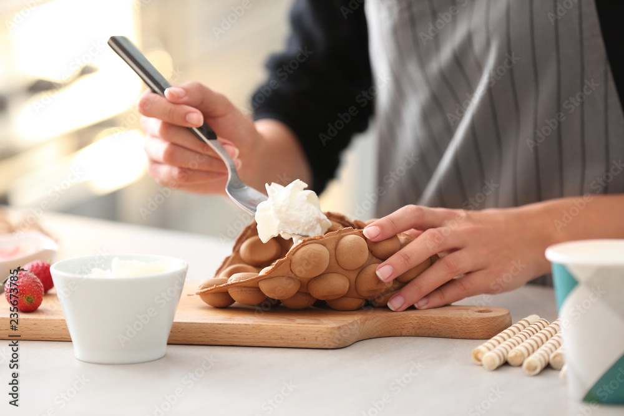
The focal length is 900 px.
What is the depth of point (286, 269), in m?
0.623
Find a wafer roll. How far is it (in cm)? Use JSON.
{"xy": [502, 338], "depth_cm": 60.0}
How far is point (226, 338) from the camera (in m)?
0.617
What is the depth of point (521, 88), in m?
0.852
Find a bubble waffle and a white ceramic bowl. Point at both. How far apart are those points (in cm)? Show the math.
Bubble waffle: at (308, 269), depth ~ 61.8 cm
White ceramic bowl: at (118, 308), depth ~ 56.7 cm
Difference across the image ~ 12.1 cm
Depth difference = 61.8 - 56.7 = 5.1 cm
Total distance = sqrt(difference across the image**2 + depth difference**2) = sqrt(12.1**2 + 5.1**2) = 13.1 cm
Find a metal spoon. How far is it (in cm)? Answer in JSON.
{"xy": [201, 132], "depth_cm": 75.1}
